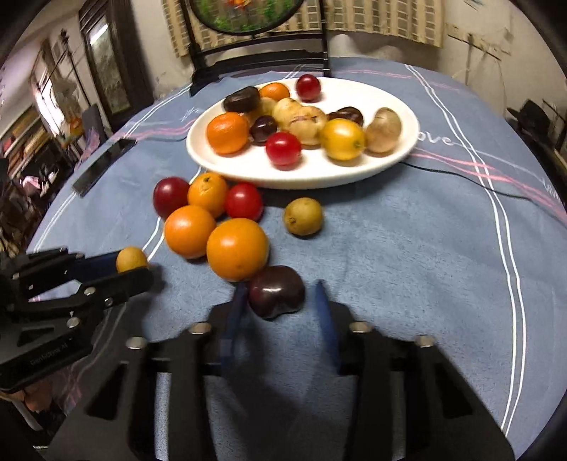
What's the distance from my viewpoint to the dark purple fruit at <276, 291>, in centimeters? That's 10.9 cm.
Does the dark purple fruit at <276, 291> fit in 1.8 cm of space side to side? No
